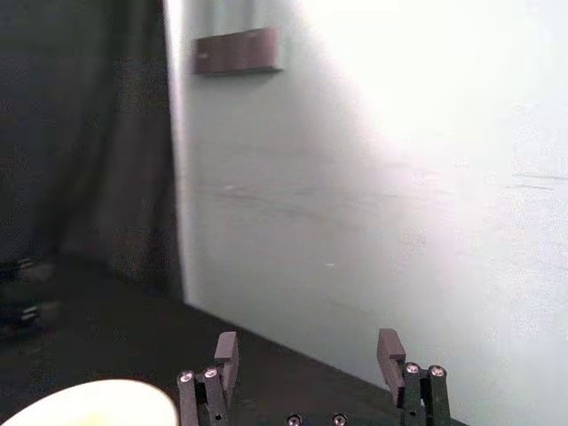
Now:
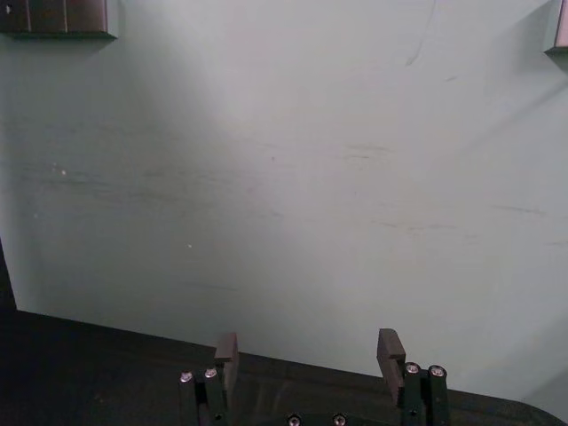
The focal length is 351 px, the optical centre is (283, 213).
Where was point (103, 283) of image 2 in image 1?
[251, 287]
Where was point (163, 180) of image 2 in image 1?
[312, 200]
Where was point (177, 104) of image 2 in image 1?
[331, 129]
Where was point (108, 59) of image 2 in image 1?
[274, 89]
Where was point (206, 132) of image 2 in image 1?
[357, 156]
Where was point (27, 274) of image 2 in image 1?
[195, 270]
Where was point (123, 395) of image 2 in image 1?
[268, 400]
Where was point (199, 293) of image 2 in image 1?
[336, 311]
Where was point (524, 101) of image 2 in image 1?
out of view
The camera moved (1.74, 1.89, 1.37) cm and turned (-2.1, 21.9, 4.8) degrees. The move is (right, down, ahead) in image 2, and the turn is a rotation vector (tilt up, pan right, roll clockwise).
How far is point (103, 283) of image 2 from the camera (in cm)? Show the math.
Match in image 1: (251, 287)
Lens distortion: small
Corrected for the turn = (251, 287) rotated by (2.1, -21.9, -4.8) degrees = (111, 290)
Disparity in x = 111 - 103 = 8 px, too small to triangulate
Estimated depth ≈ 83.6 cm
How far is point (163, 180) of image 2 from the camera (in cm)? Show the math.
Match in image 1: (312, 200)
Lens distortion: small
Corrected for the turn = (312, 200) rotated by (2.1, -21.9, -4.8) degrees = (173, 189)
Disparity in x = 173 - 163 = 10 px
Pixels from centre = 173 - 283 = -110 px
Depth = (focal length * move right - pixels from centre * move ahead) / disparity = (351 * 1.74 - (-110) * 1.37) / 10 = (610.74 - (-150.7)) / 10 = 761.44 / 10 = 76.1 cm
